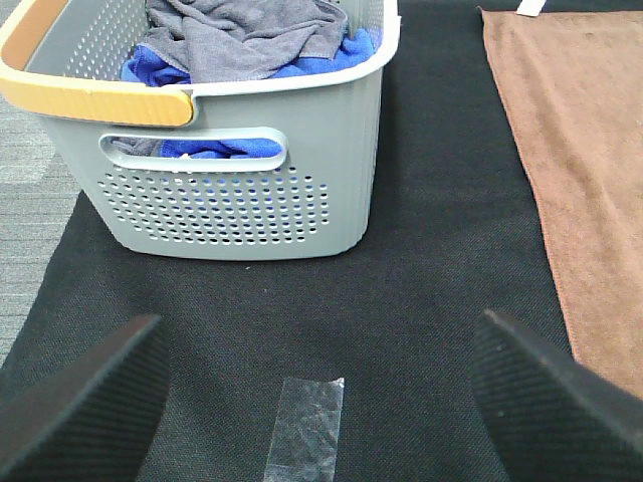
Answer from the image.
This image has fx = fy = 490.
### How far is the spot at pixel 585,338 from the spot at pixel 447,20?
A) 45.3 cm
B) 69.9 cm
A

### How far is the spot at pixel 286,211 from the spot at pixel 613,133?
A) 113.6 cm
B) 35.7 cm
C) 202.5 cm
D) 63.7 cm
B

### How far is the spot at pixel 557,44 from the spot at pixel 333,296?
A) 162.9 cm
B) 84.6 cm
C) 44.0 cm
D) 313.5 cm
C

### Of the spot at pixel 447,20 and the spot at pixel 585,338, which lies nearer to the camera?
A) the spot at pixel 585,338
B) the spot at pixel 447,20
A

### Is the spot at pixel 557,44 located more distant from the camera compared to the spot at pixel 613,133?
A) No
B) Yes
B

